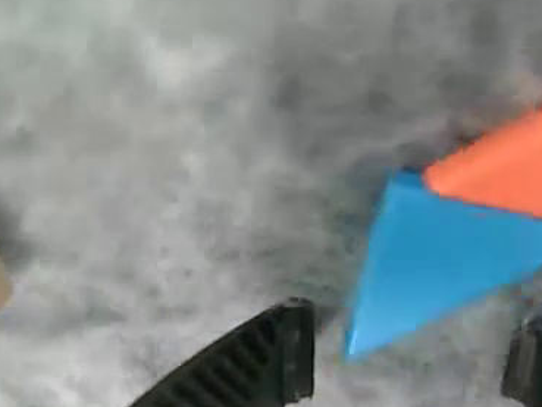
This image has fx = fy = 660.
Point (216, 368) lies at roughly 11 centimetres from the camera.
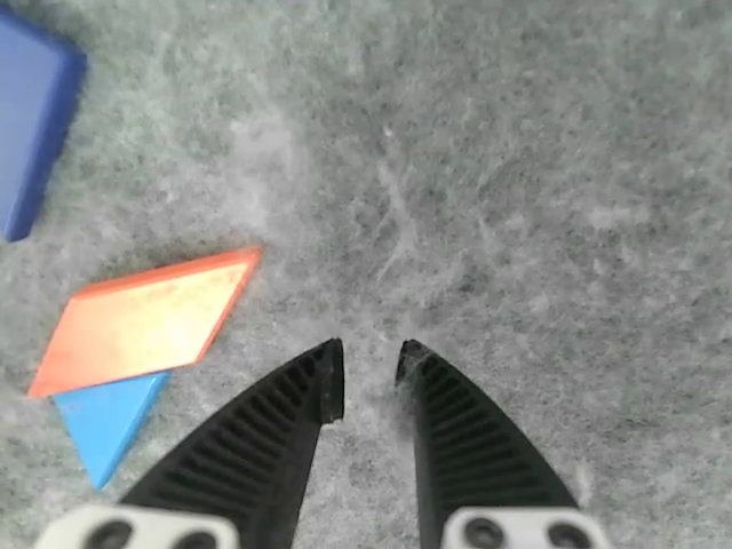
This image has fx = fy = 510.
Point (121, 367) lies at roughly 13 centimetres from the camera.
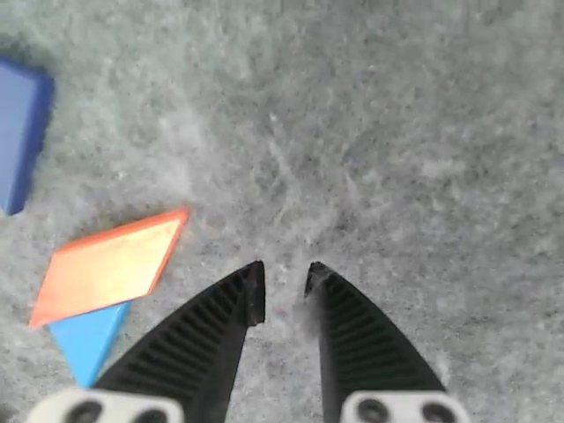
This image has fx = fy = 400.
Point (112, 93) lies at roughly 13 centimetres from the camera.
